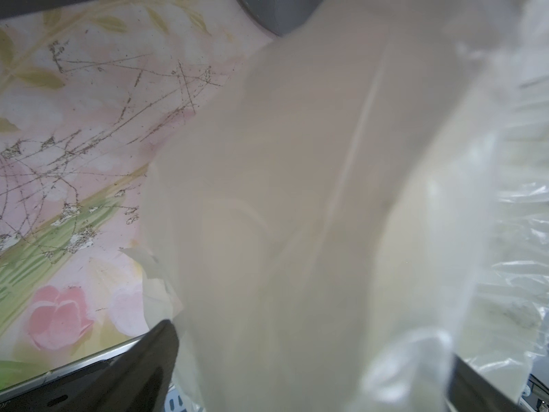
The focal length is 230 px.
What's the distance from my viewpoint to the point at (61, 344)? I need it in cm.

Around 26.1 centimeters.

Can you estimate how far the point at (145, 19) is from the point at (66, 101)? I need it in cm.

Around 11.2 centimeters.

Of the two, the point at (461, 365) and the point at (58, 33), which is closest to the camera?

The point at (461, 365).

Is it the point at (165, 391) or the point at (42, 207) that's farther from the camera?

The point at (42, 207).

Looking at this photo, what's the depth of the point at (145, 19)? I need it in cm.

Around 24.9 centimeters.

